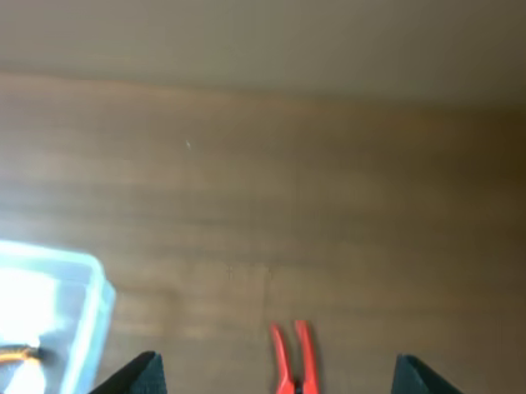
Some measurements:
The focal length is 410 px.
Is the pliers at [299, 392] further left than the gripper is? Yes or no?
No.
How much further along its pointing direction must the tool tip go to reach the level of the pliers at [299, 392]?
0.286 m.
